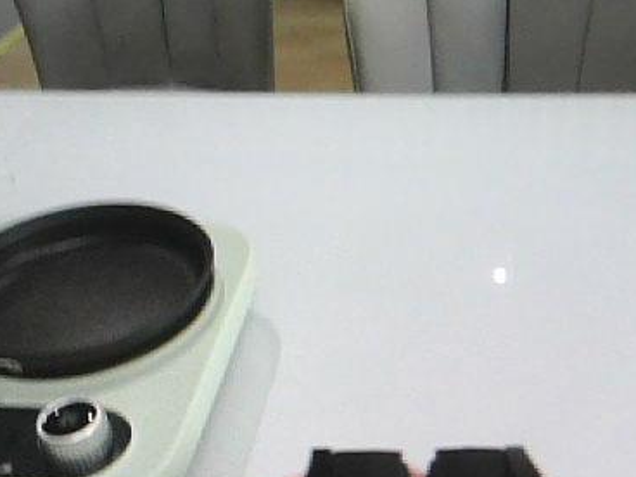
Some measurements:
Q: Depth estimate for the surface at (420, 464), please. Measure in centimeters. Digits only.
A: 49.3
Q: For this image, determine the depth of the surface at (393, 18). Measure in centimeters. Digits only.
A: 126.3
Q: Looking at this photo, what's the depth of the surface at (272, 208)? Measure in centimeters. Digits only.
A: 74.2
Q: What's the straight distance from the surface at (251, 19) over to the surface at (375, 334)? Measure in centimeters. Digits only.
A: 105.7
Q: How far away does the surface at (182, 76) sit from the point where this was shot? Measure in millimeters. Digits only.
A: 1721
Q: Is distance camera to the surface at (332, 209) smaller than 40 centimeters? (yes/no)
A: No
